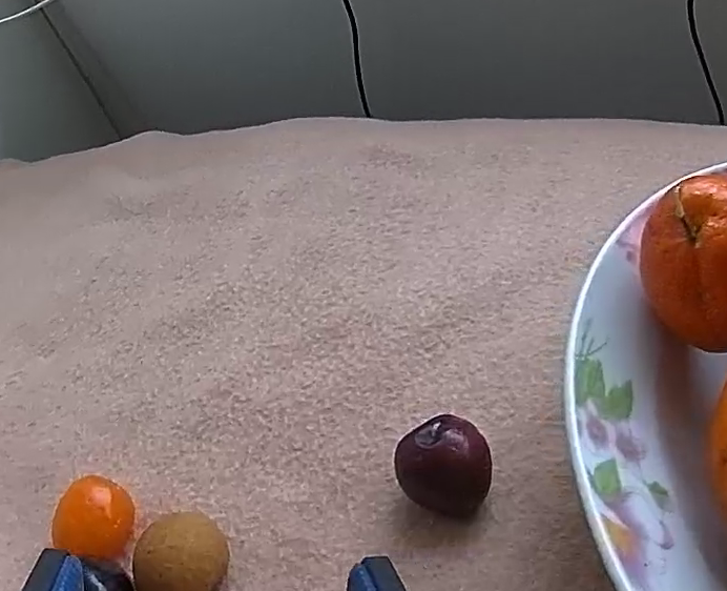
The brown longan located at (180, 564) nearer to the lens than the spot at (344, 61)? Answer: Yes
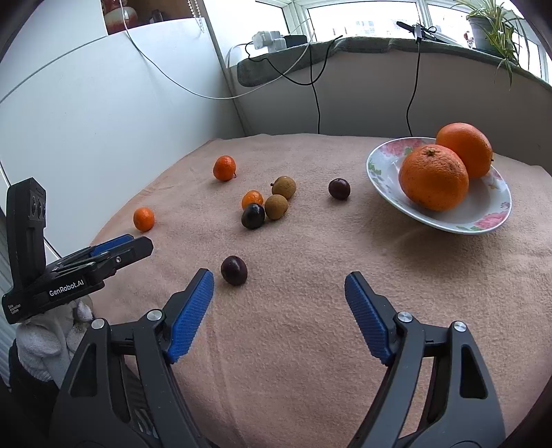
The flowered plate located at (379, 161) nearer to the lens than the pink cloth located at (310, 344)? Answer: No
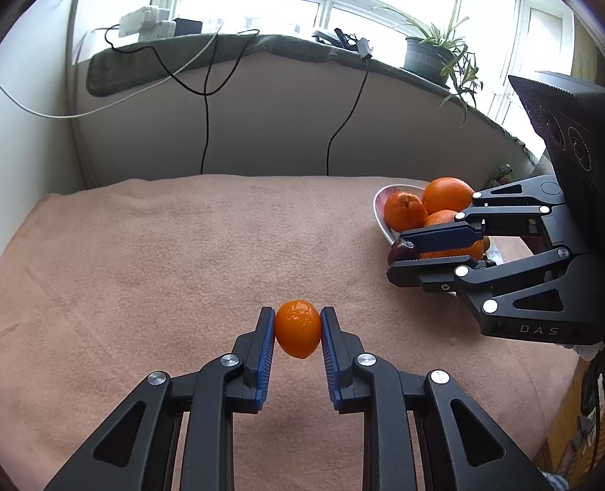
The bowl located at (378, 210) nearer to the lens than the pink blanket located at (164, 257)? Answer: No
